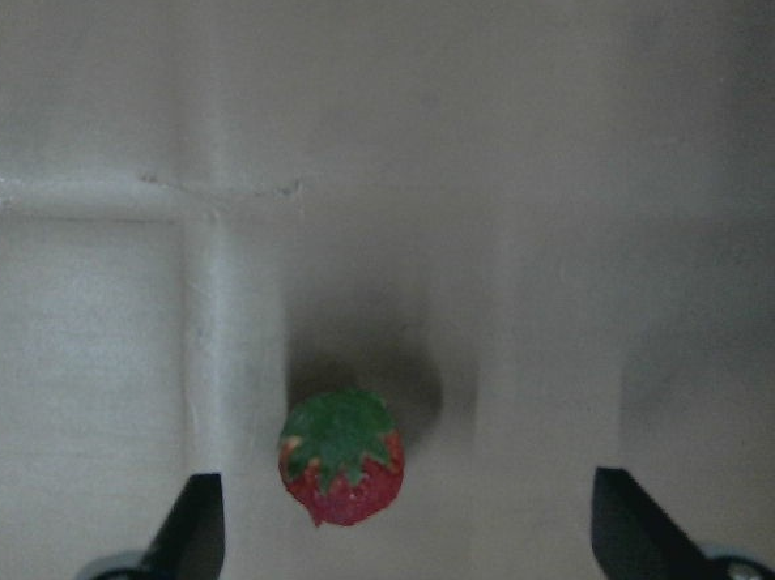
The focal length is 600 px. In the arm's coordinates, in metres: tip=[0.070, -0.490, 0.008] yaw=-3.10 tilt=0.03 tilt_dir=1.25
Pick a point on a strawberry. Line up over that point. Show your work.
Strawberry: pixel (340, 457)
Spot straight below the gripper: (403, 468)
Offset right in the image ≈ -0.016 m
Offset up in the image ≈ 0.016 m
Image right, in the arm's axes = (cos(yaw), sin(yaw)) = (cos(-3.10), sin(-3.10)) = (-0.999, -0.042)
Image up, in the arm's axes = (-sin(yaw), cos(yaw)) = (0.042, -0.999)
Move = offset right × image right + offset up × image up = -0.016 × (-0.999, -0.042) + 0.016 × (0.042, -0.999) = (0.017, -0.015) m
New position = tip + move = (0.070, -0.490) + (0.017, -0.015) = (0.087, -0.505) m
Distance to move = √(0.017² + (-0.015)²) = 0.023 m
Lined up before the move (within 0.02 m)? 0.023 ≥ 0.02, so no
